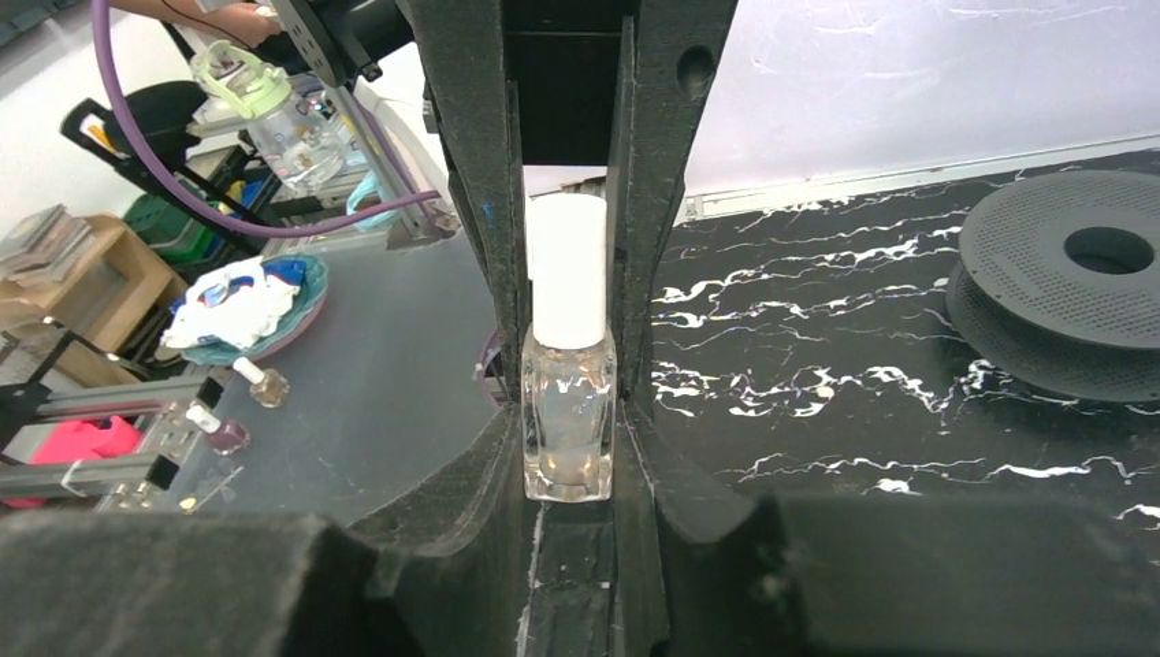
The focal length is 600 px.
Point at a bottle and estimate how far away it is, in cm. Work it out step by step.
Location: (569, 345)
Endpoints: (569, 195), (569, 501)
Apparent size = 501 - 195 = 306 px
Actual size ≈ 6.8 cm
Distance = focal length · actual size / apparent size = 600 · 6.8 / 306 = 13.3 cm
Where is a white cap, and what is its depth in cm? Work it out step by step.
Location: (565, 218)
Endpoints: (566, 193), (566, 348)
Apparent size = 348 - 193 = 155 px
Actual size ≈ 3.2 cm
Distance = focal length · actual size / apparent size = 600 · 3.2 / 155 = 12.4 cm
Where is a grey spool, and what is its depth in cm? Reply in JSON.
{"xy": [1060, 233], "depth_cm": 47.7}
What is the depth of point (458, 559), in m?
0.060
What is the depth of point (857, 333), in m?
0.546
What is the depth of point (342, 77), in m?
0.424
